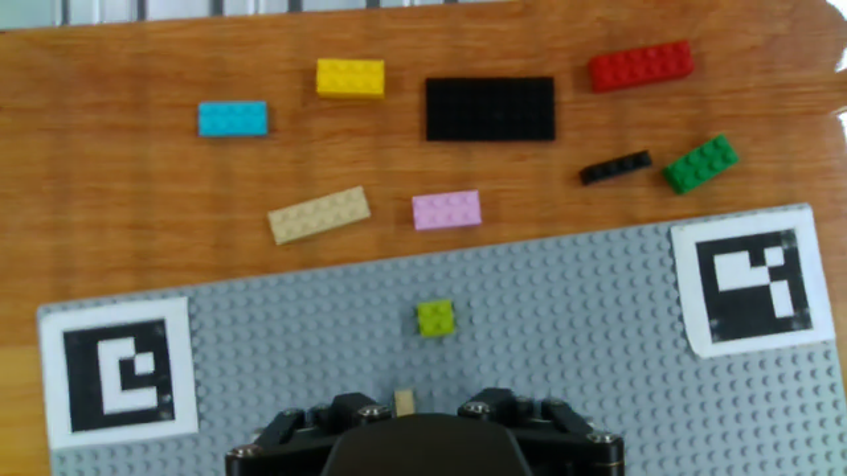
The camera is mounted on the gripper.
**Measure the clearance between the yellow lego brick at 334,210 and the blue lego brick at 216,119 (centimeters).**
3.7

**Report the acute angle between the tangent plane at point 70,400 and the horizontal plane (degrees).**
1

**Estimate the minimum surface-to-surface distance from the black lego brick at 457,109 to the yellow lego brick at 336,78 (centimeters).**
2.1

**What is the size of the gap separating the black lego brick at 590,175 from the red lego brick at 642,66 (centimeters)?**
3.2

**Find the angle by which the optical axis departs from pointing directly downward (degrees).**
5

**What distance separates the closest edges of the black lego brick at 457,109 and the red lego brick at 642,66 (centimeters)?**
1.7

